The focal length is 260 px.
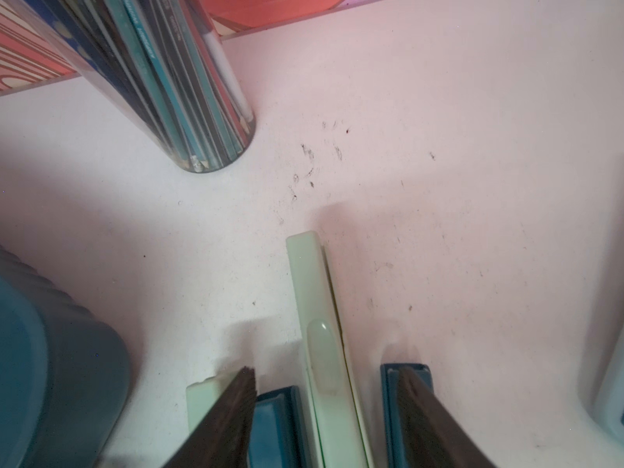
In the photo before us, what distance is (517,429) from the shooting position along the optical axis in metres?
0.136

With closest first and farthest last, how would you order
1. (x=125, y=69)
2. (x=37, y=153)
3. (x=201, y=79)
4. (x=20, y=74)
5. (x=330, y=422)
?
(x=330, y=422) < (x=125, y=69) < (x=201, y=79) < (x=37, y=153) < (x=20, y=74)

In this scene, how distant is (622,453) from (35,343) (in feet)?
0.941

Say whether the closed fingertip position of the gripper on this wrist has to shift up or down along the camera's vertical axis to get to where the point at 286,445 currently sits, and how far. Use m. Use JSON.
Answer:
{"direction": "down", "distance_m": 0.048}

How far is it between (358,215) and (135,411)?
0.191m

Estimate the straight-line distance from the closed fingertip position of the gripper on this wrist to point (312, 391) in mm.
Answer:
51

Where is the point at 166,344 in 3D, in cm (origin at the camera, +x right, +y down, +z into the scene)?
(-9.9, 7.1, 18.7)

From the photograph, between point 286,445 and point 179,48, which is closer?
point 286,445

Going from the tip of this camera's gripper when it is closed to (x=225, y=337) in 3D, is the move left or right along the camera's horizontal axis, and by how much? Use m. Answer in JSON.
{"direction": "left", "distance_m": 0.064}

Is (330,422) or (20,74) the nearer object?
(330,422)

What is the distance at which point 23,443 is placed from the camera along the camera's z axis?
0.362 ft

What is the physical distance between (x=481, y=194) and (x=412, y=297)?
87mm

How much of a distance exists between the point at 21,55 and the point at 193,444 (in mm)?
453

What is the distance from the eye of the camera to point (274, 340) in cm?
17.5

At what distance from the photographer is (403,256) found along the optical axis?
17.6cm

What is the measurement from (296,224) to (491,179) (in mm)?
146

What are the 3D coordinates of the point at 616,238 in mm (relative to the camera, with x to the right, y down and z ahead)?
(194, 3, 156)

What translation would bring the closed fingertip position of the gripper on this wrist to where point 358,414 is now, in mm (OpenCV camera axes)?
(18, 35, 36)

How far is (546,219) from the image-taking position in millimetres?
167

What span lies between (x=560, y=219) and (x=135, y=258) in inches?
12.13

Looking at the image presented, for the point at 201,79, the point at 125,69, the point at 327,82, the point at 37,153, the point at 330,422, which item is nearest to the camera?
the point at 330,422

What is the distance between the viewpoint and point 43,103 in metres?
0.298

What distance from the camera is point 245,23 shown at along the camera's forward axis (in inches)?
11.46

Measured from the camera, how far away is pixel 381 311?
0.551 ft

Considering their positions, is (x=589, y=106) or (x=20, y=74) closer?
(x=589, y=106)

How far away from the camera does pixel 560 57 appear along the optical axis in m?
0.206

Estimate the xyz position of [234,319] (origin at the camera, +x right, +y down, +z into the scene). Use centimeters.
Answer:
(-5.2, 5.5, 18.4)
